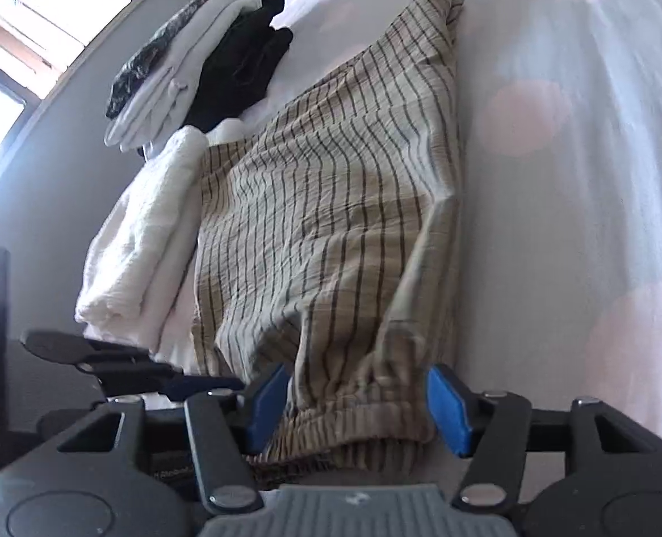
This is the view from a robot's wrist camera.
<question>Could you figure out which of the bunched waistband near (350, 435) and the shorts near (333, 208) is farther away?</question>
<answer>the shorts</answer>
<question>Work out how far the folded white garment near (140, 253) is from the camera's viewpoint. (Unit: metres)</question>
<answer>0.453m</answer>
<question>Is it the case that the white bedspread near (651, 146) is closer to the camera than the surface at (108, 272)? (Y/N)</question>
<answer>Y</answer>
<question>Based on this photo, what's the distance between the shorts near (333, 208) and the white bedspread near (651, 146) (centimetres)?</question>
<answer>20.7cm</answer>
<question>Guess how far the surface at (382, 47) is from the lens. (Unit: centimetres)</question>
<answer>38.2cm</answer>
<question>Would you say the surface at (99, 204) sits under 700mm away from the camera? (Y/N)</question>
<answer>N</answer>
